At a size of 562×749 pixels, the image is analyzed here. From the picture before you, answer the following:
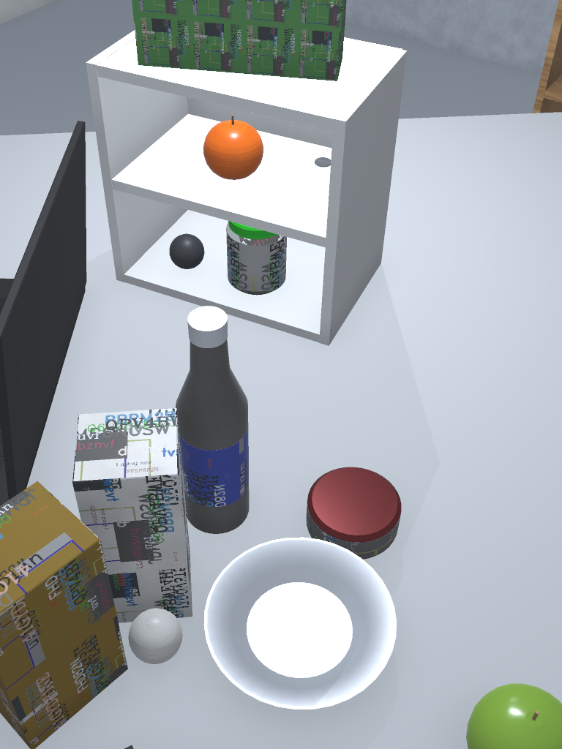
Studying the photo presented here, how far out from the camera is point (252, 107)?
0.82 meters

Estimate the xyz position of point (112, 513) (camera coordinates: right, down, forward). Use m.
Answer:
(-0.121, 0.100, 0.618)

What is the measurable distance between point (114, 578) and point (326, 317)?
1.314 ft

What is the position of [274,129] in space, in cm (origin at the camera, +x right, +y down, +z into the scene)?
(-0.7, -29.5, 103.7)

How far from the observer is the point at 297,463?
2.790ft

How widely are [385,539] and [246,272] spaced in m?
0.38

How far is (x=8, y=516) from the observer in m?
0.58

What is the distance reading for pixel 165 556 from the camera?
66.2 centimetres

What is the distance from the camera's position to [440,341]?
0.99 m

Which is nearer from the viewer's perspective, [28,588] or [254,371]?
[28,588]

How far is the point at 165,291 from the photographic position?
103.7cm

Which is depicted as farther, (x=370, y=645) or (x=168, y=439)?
(x=370, y=645)

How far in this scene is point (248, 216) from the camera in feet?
2.99

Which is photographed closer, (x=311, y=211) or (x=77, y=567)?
(x=77, y=567)

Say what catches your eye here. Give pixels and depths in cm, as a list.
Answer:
- coin (323, 162): 99.2 cm
- box (136, 507): 61.6 cm

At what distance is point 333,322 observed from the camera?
96.5cm

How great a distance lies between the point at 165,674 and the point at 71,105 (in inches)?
123.23

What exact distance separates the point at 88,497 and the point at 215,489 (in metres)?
0.16
